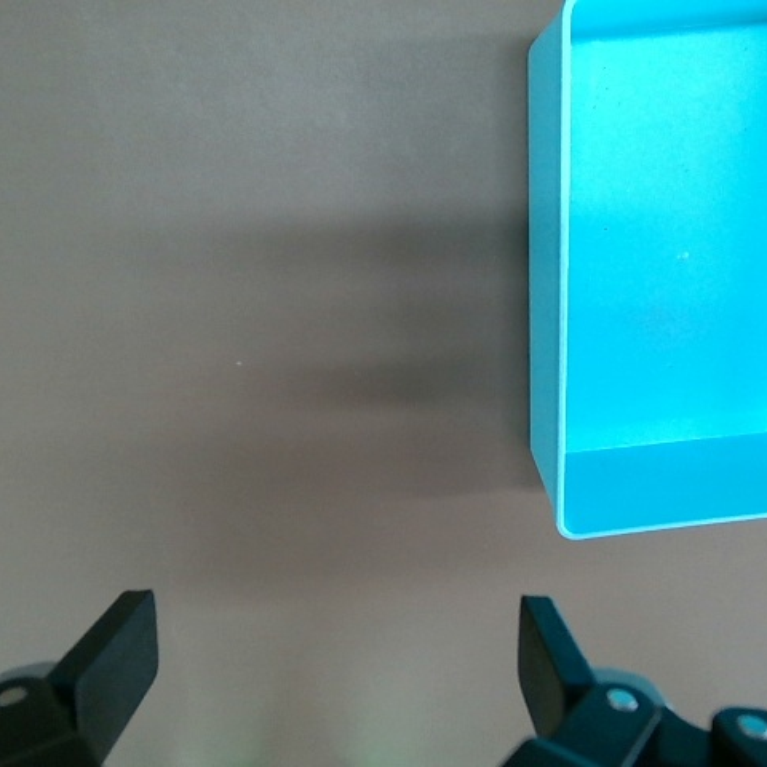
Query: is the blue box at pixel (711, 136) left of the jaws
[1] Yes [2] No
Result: [2]
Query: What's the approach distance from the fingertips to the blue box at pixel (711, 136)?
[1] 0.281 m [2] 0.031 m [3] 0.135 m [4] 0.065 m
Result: [1]
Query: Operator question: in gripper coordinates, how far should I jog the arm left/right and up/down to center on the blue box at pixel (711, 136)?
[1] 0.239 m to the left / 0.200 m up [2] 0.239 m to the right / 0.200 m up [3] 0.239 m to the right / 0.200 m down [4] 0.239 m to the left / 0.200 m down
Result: [2]
